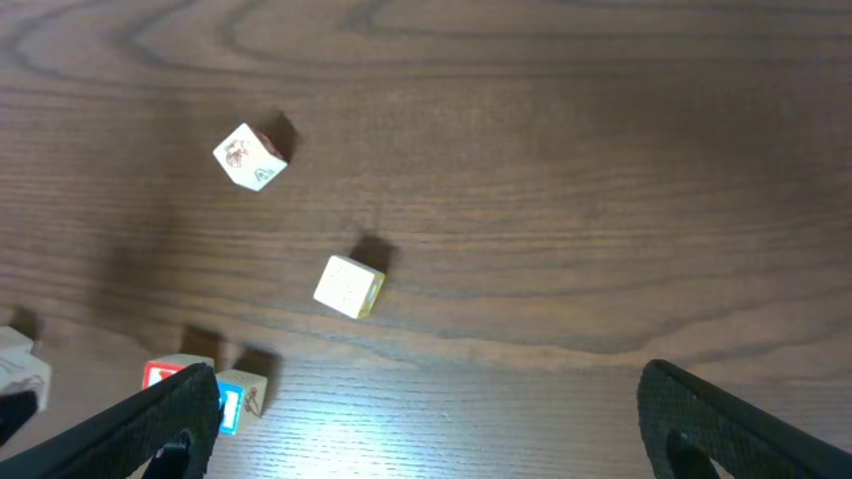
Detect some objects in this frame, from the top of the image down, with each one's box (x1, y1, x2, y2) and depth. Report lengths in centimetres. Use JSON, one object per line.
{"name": "white cube", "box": [213, 124, 288, 192], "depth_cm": 28.4}
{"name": "white cube", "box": [314, 255, 385, 319], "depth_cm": 26.3}

